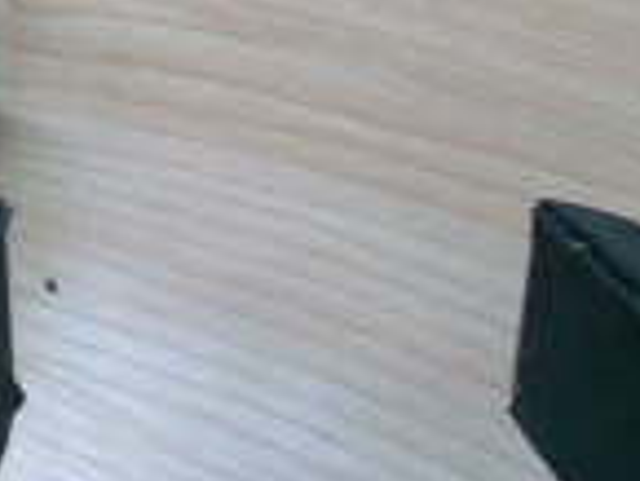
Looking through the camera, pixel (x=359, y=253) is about 18 cm away.
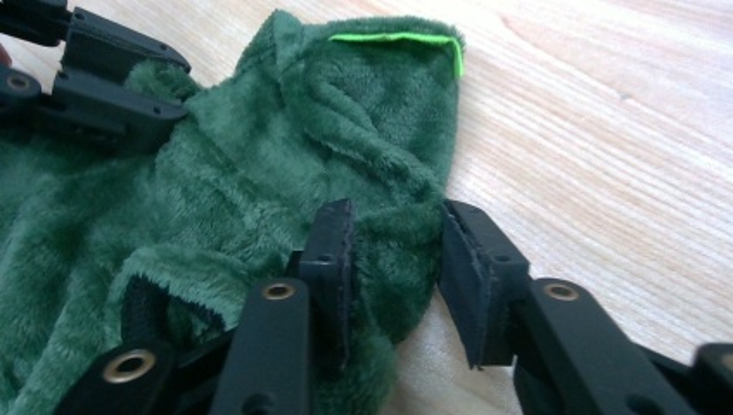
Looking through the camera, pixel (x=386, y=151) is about 10 cm away.
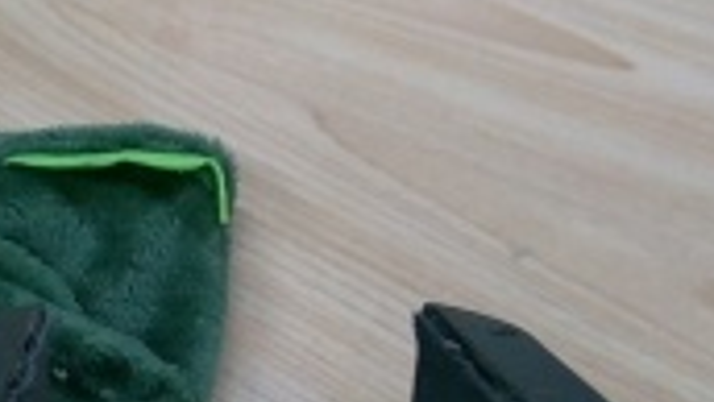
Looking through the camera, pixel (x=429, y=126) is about 22 cm away.
